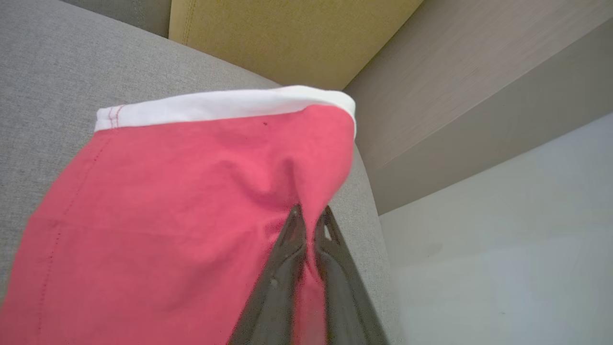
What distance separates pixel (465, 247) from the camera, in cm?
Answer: roughly 50.9 centimeters
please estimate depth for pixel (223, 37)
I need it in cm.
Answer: roughly 32.5 centimeters
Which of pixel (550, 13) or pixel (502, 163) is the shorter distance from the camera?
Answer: pixel (550, 13)
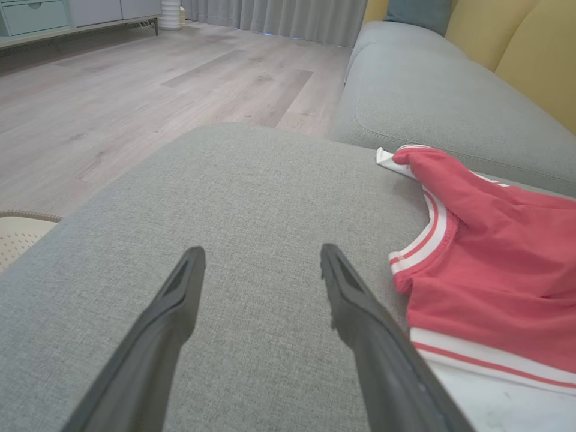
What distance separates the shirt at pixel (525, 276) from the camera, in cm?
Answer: roughly 23.0 centimeters
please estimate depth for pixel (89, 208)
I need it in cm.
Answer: roughly 26.6 centimeters
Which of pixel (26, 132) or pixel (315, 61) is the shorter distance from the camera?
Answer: pixel (26, 132)
